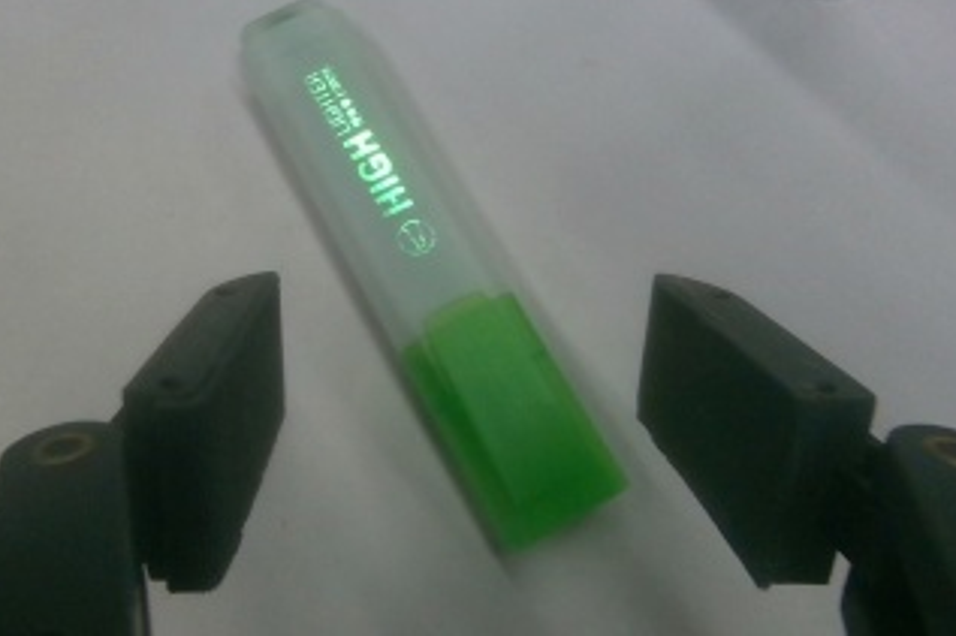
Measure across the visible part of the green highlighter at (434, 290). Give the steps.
Real size ≈ 11.8 cm
Endpoints: (275, 12), (569, 525)
Size in the image = sqrt((569 - 275)^2 + (525 - 12)^2) = 591 px
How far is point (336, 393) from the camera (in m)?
0.129
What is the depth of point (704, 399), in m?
0.083
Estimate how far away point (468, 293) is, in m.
0.119
